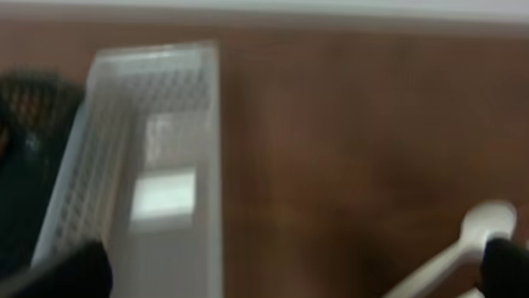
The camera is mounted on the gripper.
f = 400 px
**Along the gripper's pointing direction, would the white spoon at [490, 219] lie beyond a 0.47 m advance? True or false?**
False

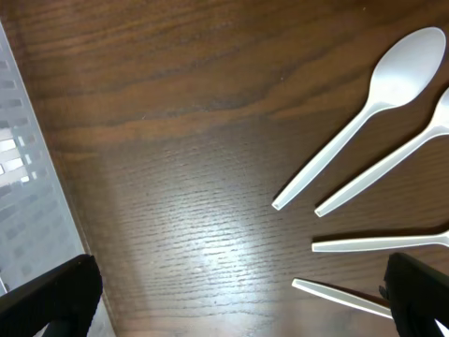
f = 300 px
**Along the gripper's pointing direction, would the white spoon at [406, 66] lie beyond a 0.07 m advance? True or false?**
True

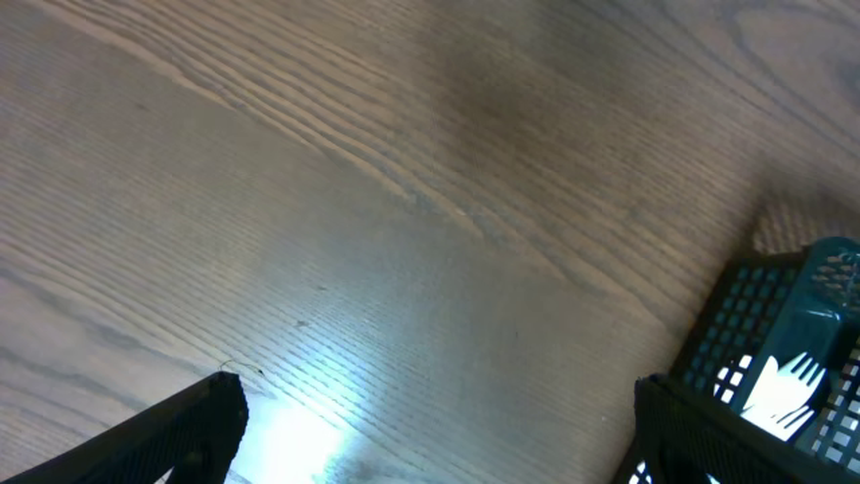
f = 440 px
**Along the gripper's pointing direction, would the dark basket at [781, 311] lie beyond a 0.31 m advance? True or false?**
False

